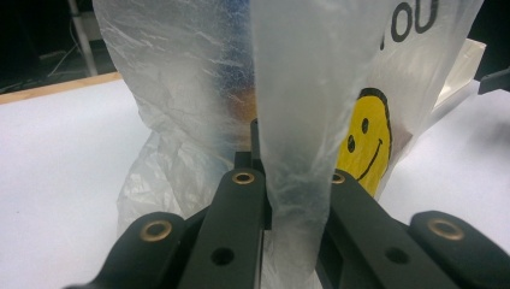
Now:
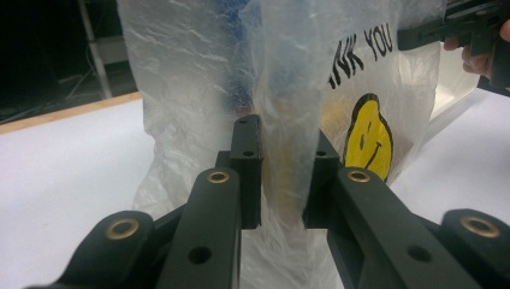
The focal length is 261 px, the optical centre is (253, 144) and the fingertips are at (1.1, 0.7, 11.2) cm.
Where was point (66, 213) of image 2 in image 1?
[43, 199]
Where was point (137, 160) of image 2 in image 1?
[120, 142]
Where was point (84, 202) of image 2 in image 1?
[64, 187]
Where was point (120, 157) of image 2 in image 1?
[102, 139]
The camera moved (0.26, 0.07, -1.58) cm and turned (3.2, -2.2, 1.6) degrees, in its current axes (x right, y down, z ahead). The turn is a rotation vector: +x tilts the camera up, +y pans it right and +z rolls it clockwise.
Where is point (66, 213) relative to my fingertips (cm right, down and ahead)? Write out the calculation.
Same point in image 1: (43, 199)
Lens distortion: small
Without the rotation = (43, 199) rotated by (-3.2, 2.2, -1.6) degrees = (58, 218)
Parallax in x = 58 - 66 = -8 px, too small to triangulate
Depth by eye ≈ 24.0 cm
Right of the camera ≈ -17.4 cm
Down from the camera ≈ 6.5 cm
Offset = (right, down, depth) - fingertips = (-17.4, 6.5, 24.0) - (1.1, 0.7, 11.2) = (-18.5, 5.8, 12.8) cm
Between the fingers? no
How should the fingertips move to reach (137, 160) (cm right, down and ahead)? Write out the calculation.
Same point in image 1: (120, 142)
Lens distortion: small
Without the rotation = (120, 142) rotated by (-3.2, 2.2, -1.6) degrees = (132, 160)
Parallax in x = 132 - 137 = -5 px, too small to triangulate
Depth by eye ≈ 30.5 cm
Right of the camera = (x - centre x) · depth / focal length = (137 - 253) · 30.5 / 261 = -13.6 cm
Down from the camera = (y - centre y) · depth / focal length = (160 - 144) · 30.5 / 261 = 1.9 cm
Offset = (right, down, depth) - fingertips = (-13.6, 1.9, 30.5) - (1.1, 0.7, 11.2) = (-14.7, 1.2, 19.3) cm
Between the fingers? no
